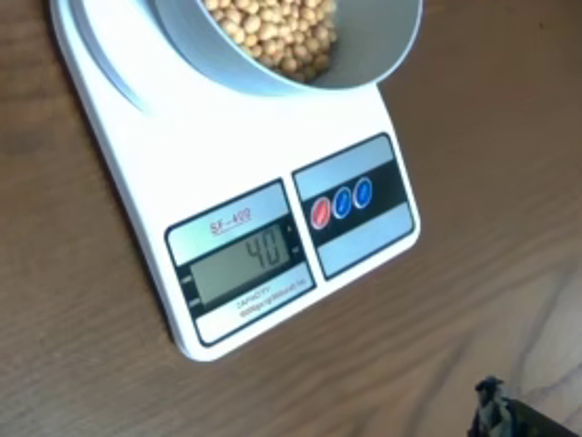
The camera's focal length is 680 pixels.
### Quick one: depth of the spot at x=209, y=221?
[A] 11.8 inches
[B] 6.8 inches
A

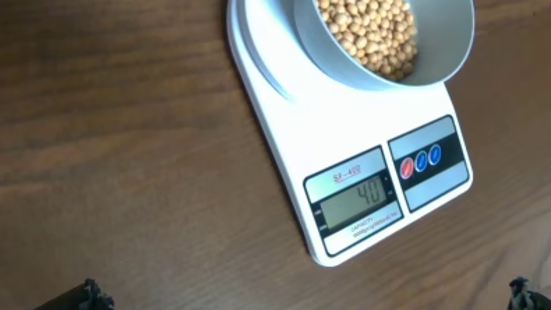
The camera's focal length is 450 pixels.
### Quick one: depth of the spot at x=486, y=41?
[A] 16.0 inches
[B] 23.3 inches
A

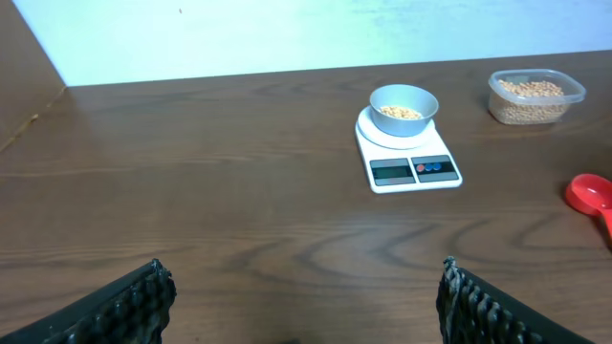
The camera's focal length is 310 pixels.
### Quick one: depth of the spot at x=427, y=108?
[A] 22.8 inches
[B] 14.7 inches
A

